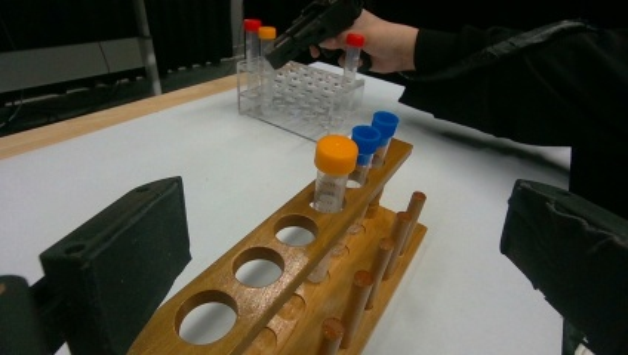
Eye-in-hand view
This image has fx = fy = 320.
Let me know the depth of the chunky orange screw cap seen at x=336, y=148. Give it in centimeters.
15.6
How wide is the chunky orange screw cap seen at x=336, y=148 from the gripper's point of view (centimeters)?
1.9
